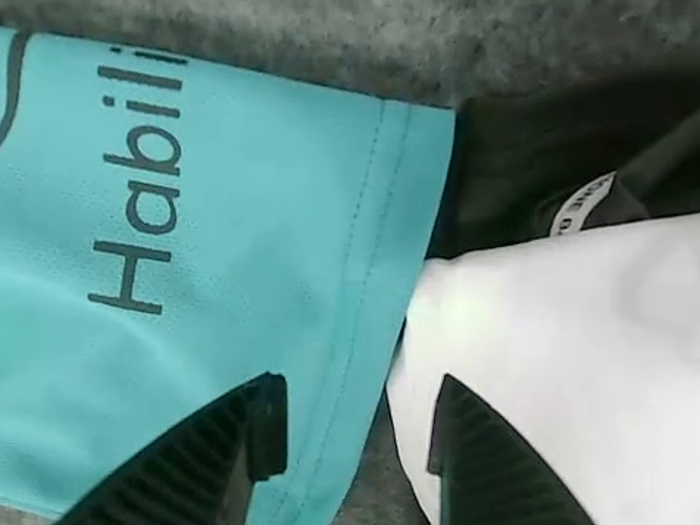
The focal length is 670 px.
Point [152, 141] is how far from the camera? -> About 164 mm
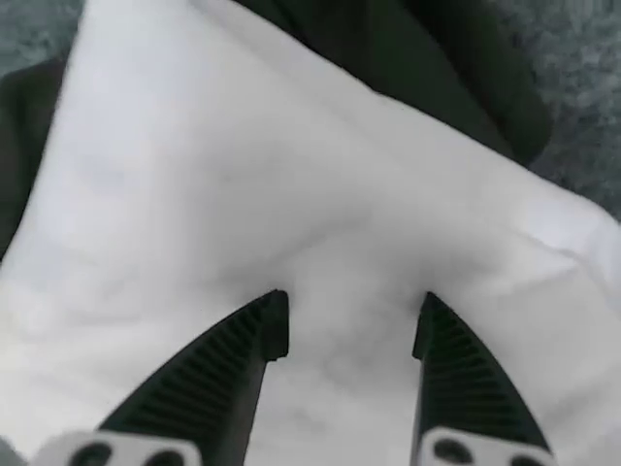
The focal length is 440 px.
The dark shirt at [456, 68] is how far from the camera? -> About 123 mm
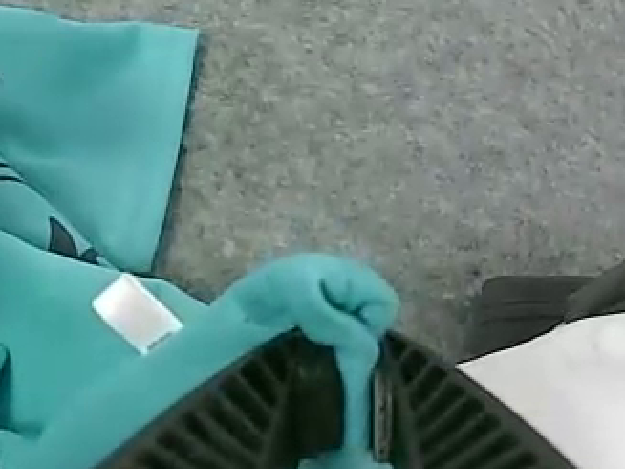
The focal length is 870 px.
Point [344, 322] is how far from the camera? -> About 130 mm
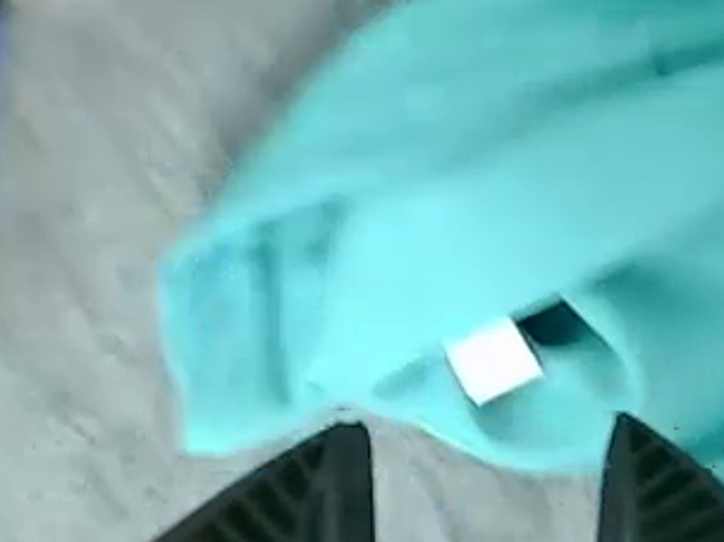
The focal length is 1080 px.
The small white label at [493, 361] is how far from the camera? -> About 183 mm
